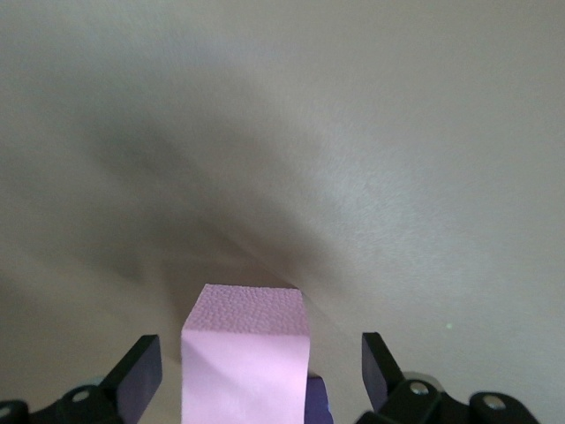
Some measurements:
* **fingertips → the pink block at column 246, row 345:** 0.8 cm
